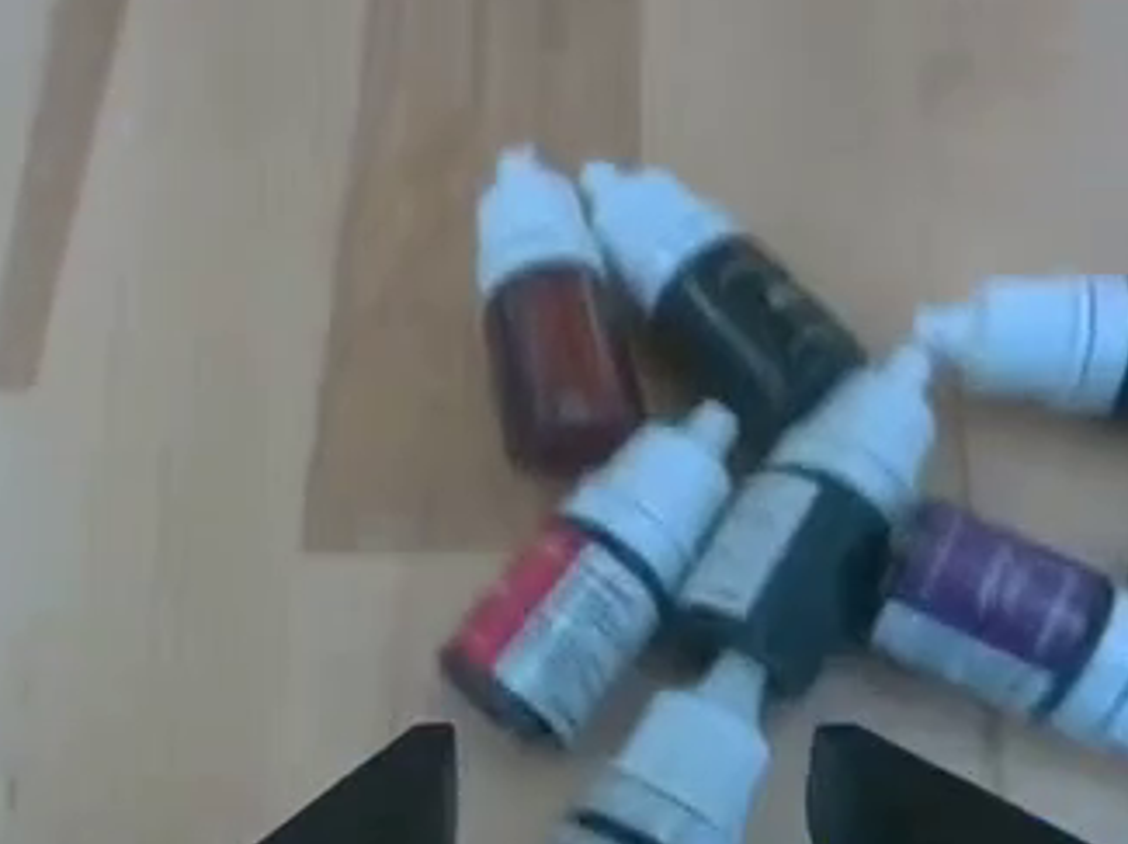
the dark label at pixel (997,606) - width:
23 mm
lens-to-dark label at pixel (997,606) distance:
124 mm
